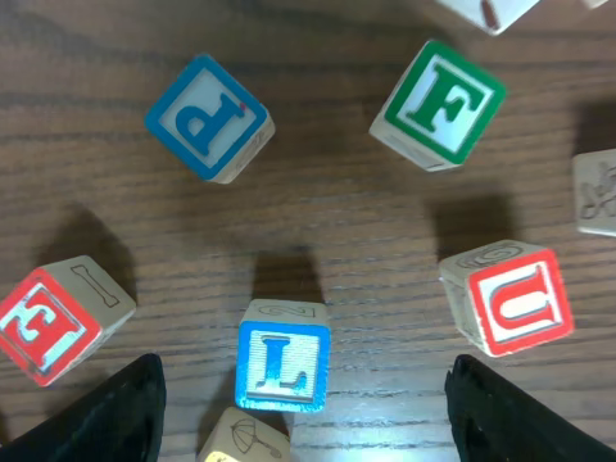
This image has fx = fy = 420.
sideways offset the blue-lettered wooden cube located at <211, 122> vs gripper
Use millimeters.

left by 28 mm

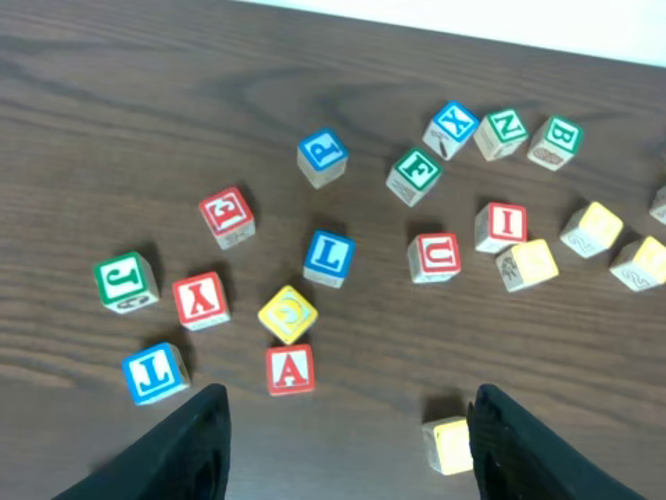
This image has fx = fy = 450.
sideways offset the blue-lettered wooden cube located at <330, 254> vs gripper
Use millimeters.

left by 12 mm

